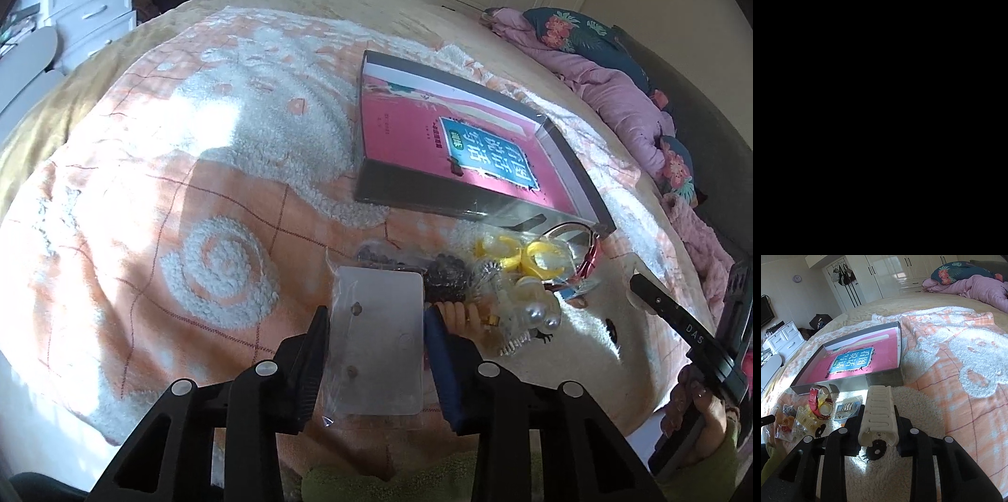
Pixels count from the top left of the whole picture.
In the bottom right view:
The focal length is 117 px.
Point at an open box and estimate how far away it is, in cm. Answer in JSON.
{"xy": [849, 386], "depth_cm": 21.5}
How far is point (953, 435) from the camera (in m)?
0.101
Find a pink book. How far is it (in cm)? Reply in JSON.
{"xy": [858, 361], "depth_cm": 29.2}
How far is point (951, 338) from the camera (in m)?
0.242
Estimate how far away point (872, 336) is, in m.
0.368
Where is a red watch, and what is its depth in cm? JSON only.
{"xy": [818, 405], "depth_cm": 16.8}
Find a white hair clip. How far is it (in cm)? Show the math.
Position in the image: (878, 415)
Edge pixels: (862, 416), (895, 416)
Size in the image = 895 - 862 = 33 px
True size ≈ 2.5 cm
Distance from the camera = focal length × true size / size in the image = 117 × 2.5 / 33 = 8.9 cm
